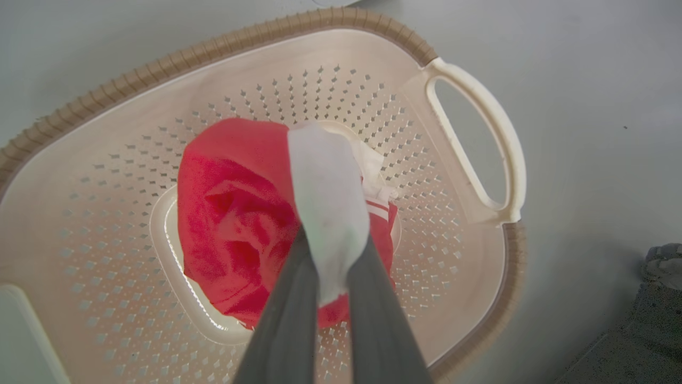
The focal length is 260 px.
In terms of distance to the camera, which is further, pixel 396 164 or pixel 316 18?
pixel 396 164

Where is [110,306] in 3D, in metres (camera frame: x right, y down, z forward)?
(-0.166, 0.088, 0.184)

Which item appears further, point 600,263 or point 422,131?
point 600,263

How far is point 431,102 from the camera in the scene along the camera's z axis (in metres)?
0.20

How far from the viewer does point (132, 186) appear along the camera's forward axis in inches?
8.60

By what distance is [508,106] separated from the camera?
34.7cm

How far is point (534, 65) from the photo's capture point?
35.7 cm

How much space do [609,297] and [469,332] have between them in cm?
35.6

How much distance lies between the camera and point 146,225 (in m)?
0.24

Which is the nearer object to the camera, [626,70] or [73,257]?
[73,257]

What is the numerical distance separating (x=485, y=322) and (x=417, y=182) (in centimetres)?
14.0

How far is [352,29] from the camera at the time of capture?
176 mm

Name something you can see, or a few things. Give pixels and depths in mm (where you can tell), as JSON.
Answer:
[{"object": "cream perforated plastic basket", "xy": [213, 45], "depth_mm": 149}, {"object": "soft red clothes", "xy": [228, 213]}]

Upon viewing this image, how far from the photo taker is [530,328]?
0.34 metres

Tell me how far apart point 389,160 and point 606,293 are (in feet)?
1.24

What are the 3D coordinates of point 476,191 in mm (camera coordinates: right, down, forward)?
(106, 5, 201)

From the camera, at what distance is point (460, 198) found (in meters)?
0.22

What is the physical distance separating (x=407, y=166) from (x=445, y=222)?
6.8 cm
